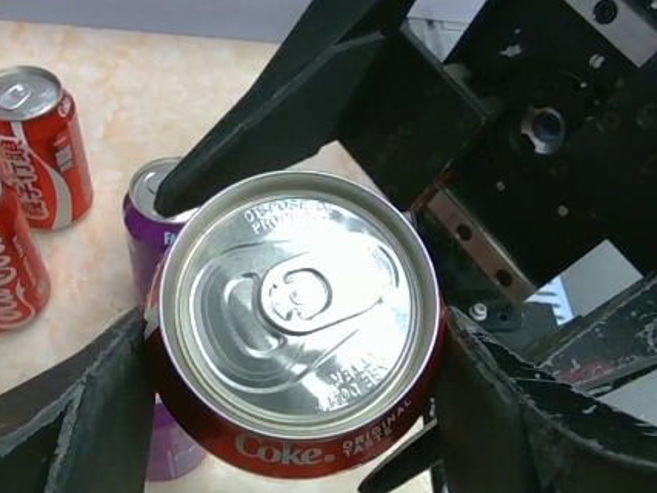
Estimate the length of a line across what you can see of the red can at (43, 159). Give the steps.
Physical size ≈ 11.7 cm
Endpoints: (8, 70), (68, 223)
Apparent size = √((68 − 8)² + (223 − 70)²) = 164 px
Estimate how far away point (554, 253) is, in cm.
18.2
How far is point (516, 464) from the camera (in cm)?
8.5
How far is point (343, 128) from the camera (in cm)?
20.9
